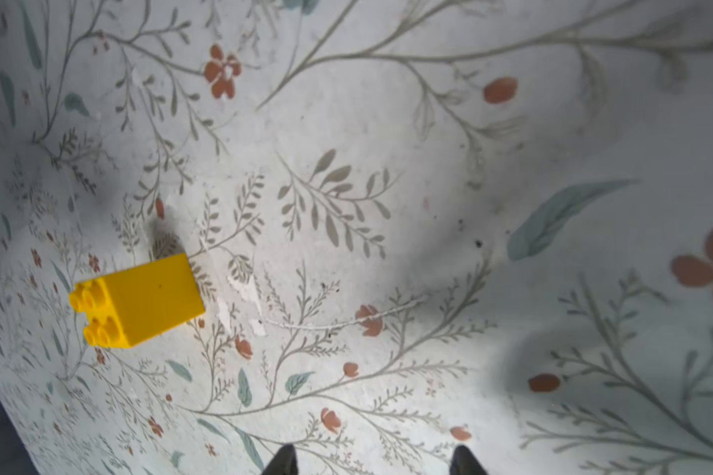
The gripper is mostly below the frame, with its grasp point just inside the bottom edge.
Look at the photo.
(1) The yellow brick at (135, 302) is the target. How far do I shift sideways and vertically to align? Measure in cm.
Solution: 11.1 centimeters left, then 0.9 centimeters up.
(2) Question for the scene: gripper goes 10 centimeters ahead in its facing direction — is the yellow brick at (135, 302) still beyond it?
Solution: No.
